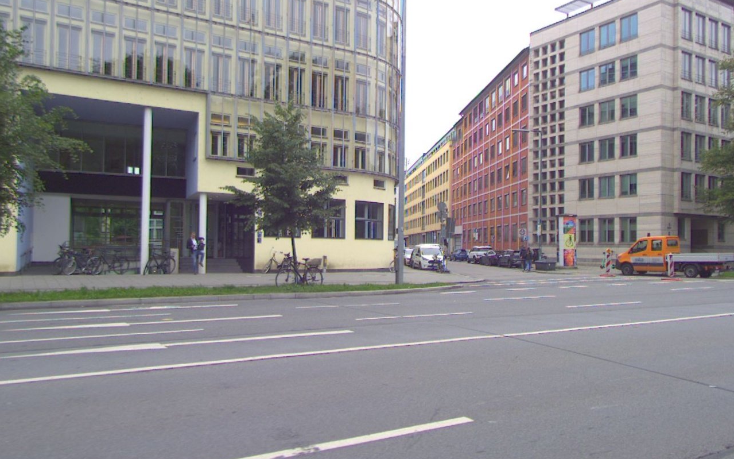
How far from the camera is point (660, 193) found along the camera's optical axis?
144ft

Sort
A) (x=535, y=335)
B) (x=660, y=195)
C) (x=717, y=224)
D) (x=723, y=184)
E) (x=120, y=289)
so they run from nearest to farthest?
(x=535, y=335)
(x=120, y=289)
(x=723, y=184)
(x=660, y=195)
(x=717, y=224)

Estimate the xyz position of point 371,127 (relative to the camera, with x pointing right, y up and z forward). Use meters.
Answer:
(0.18, 5.17, 29.98)

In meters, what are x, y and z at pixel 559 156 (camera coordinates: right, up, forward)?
(17.27, 6.29, 51.74)

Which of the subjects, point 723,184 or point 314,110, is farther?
point 723,184

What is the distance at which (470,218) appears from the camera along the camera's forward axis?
75.4 metres

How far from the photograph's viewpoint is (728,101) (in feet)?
132

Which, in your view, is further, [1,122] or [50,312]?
[1,122]

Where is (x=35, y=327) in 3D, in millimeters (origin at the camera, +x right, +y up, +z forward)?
(-4831, -1365, 8009)

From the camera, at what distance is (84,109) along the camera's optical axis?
25.7 m

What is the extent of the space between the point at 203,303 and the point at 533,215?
45.6 m

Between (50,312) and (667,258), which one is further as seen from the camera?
(667,258)

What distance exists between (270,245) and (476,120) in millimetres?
51774

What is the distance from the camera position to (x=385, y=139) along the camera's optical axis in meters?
31.2

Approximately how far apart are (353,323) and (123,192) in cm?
2243

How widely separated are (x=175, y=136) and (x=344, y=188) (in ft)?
30.6

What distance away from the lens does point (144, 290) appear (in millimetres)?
14054

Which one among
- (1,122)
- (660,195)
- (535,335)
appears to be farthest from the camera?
(660,195)

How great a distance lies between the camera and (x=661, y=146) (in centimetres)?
4425

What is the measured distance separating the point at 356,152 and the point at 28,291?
18820 mm

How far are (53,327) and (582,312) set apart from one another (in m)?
9.41

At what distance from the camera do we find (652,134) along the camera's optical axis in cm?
4415

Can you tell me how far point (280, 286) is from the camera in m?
16.1
